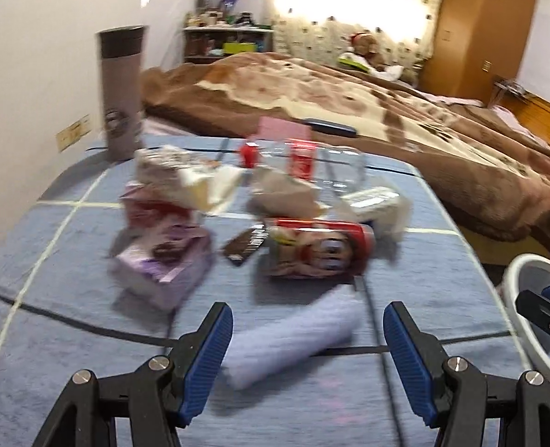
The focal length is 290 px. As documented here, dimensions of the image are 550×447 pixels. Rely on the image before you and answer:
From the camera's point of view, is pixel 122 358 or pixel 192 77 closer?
pixel 122 358

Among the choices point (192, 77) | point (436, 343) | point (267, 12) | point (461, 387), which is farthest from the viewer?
point (267, 12)

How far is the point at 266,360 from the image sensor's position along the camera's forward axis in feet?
0.516

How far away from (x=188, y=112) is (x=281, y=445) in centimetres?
62.4

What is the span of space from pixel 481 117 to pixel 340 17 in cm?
155.0

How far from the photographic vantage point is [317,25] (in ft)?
6.776

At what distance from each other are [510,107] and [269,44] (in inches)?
77.13

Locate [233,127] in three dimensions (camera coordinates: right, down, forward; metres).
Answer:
(-0.094, -0.207, 0.593)

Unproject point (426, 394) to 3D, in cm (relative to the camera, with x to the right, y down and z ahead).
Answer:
(4.2, 4.9, 6.2)

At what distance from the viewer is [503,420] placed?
49 millimetres

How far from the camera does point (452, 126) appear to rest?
0.977 meters

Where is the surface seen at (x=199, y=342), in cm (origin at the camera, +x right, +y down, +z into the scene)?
(-2.6, 4.0, 8.9)

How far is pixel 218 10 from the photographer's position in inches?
77.14

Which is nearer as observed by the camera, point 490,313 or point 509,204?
point 490,313

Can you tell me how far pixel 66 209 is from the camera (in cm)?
28.0

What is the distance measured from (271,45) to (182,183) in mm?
2449

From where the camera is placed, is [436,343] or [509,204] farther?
[509,204]

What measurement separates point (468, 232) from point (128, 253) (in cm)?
73.7

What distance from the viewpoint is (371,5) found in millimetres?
1875

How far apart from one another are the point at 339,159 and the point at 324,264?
0.858 ft

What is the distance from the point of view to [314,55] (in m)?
2.237

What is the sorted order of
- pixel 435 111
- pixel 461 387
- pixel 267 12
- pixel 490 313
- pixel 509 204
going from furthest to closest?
1. pixel 267 12
2. pixel 435 111
3. pixel 509 204
4. pixel 490 313
5. pixel 461 387

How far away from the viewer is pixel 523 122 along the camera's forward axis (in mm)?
1273
